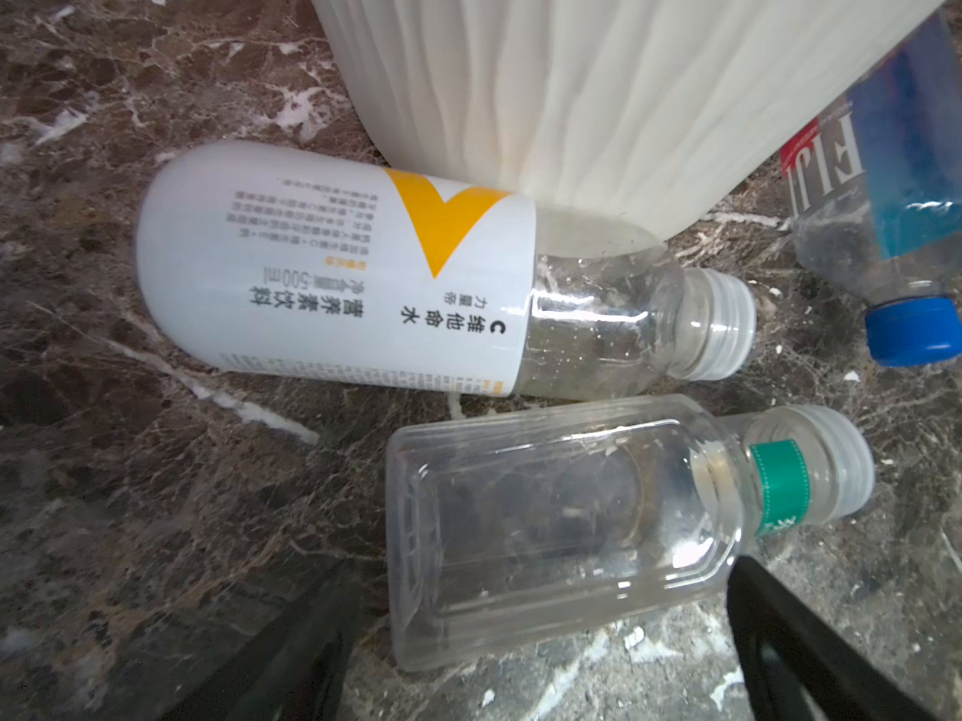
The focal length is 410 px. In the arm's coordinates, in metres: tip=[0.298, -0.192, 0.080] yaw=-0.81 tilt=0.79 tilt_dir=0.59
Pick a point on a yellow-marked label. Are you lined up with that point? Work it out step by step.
Yellow-marked label: at (332, 263)
Going straight down, the gripper lands at: (530, 572)
Error right in the picture ~ -0.054 m
Error up in the picture ~ 0.072 m
Picture right, in the arm's axes = (cos(yaw), sin(yaw)) = (cos(-0.81), sin(-0.81)) = (0.689, -0.724)
Picture up, in the arm's axes = (-sin(yaw), cos(yaw)) = (0.724, 0.689)
Move = error right * picture right + error up * picture up = -0.054 * (0.689, -0.724) + 0.072 * (0.724, 0.689) = (0.015, 0.089) m
Goal = tip + move = (0.298, -0.192) + (0.015, 0.089) = (0.313, -0.103) m
Distance to move = sqrt(0.015**2 + 0.089**2) = 0.090 m
Lined up (within 0.02 m)? 0.090 >= 0.02, so no
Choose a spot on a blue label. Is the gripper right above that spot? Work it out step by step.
Blue label: at (894, 187)
Going straight down, the gripper lands at: (530, 572)
Error right in the picture ~ 0.148 m
Error up in the picture ~ 0.127 m
Picture right, in the arm's axes = (cos(yaw), sin(yaw)) = (cos(-0.81), sin(-0.81)) = (0.689, -0.724)
Picture up, in the arm's axes = (-sin(yaw), cos(yaw)) = (0.724, 0.689)
Move = error right * picture right + error up * picture up = 0.148 * (0.689, -0.724) + 0.127 * (0.724, 0.689) = (0.194, -0.020) m
Goal = tip + move = (0.298, -0.192) + (0.194, -0.020) = (0.492, -0.212) m
Distance to move = sqrt(0.194**2 + (-0.020)**2) = 0.195 m
Lined up (within 0.02 m)? 0.195 >= 0.02, so no
